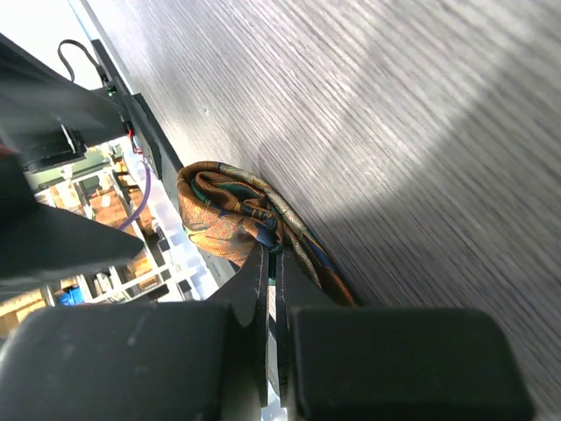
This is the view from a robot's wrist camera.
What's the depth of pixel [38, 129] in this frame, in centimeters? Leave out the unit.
35.2

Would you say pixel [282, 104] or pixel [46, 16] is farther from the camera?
pixel [46, 16]

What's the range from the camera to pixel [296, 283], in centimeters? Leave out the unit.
9.7

